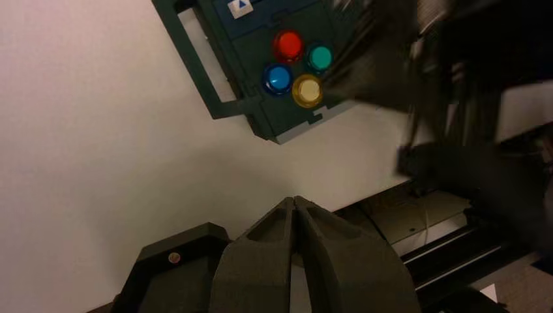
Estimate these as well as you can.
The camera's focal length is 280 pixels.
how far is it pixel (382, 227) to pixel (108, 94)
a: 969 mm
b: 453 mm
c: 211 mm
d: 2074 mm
b: 453 mm

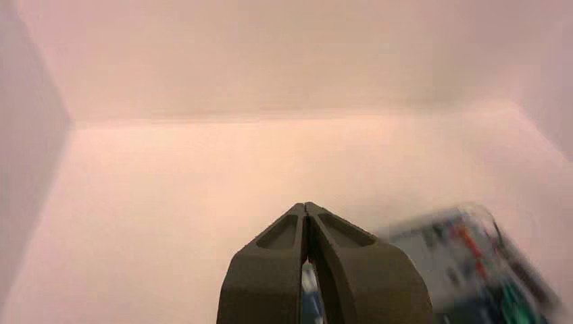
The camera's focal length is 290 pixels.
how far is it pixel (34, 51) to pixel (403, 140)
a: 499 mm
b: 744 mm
b: 744 mm

